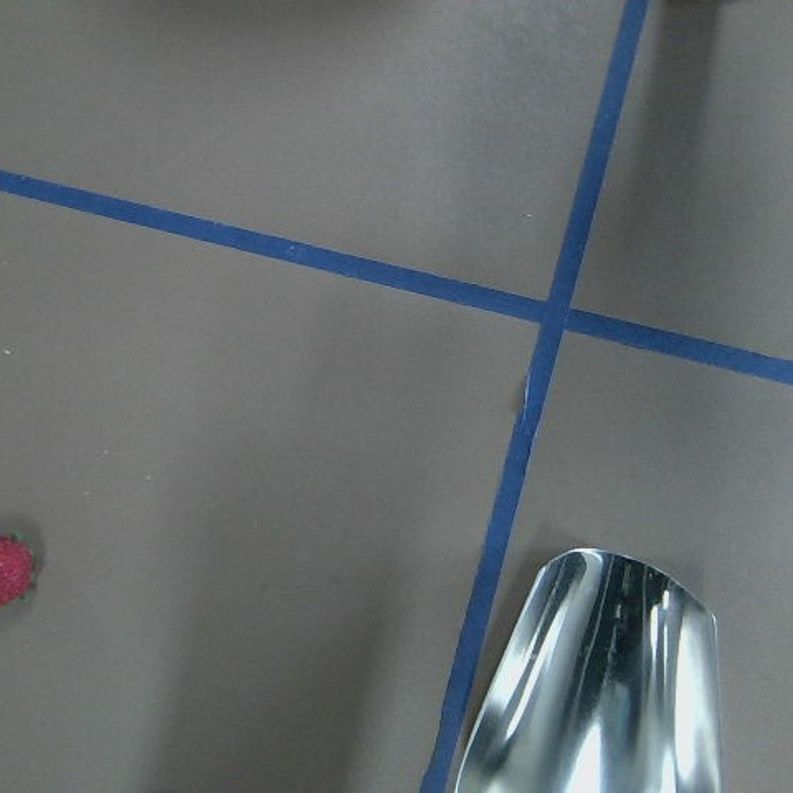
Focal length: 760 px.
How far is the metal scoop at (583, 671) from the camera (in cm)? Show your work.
Actual size ≈ 8.7 cm
Edge pixels: (498, 671), (716, 671)
Apparent size = 716 - 498 = 218 px
Distance = focal length × actual size / apparent size = 760 × 8.7 / 218 = 30.3 cm
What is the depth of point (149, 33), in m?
0.373
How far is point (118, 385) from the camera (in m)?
0.356
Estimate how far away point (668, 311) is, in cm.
33.7
